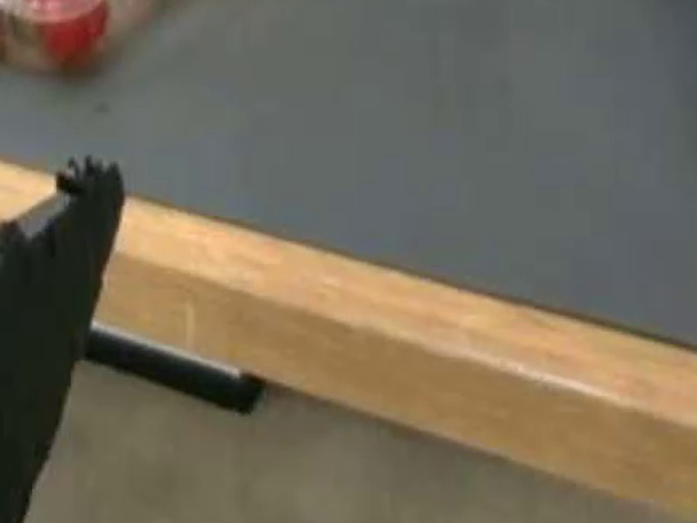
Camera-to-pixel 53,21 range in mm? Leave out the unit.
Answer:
267
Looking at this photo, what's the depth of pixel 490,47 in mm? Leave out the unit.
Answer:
312
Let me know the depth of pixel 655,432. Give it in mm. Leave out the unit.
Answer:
198
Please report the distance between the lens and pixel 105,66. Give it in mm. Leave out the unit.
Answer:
288
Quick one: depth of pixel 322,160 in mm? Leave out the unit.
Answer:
256
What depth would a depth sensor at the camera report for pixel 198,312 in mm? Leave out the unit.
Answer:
231
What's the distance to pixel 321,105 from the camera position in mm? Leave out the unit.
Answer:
278
